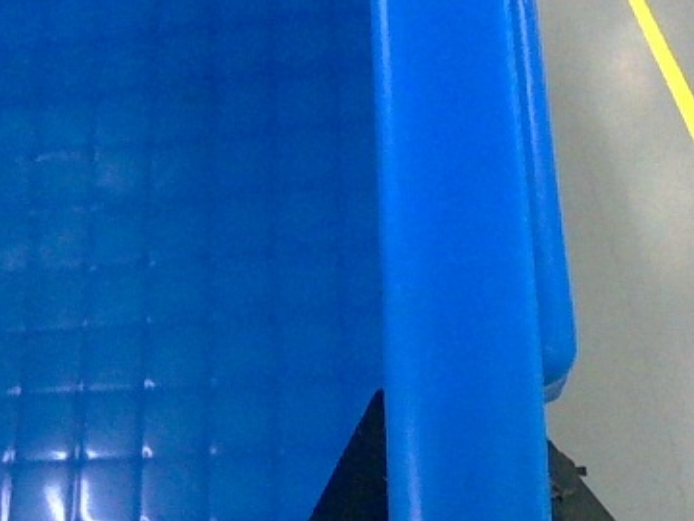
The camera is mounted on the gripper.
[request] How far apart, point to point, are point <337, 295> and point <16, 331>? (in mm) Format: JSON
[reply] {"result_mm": 108}
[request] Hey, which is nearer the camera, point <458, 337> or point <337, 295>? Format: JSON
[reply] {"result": "point <458, 337>"}
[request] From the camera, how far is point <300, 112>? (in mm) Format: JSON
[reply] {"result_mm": 257}
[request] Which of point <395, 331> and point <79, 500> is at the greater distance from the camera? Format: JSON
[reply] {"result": "point <79, 500>"}
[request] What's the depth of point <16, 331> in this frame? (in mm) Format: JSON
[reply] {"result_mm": 258}
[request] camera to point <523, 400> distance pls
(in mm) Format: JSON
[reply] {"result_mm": 75}
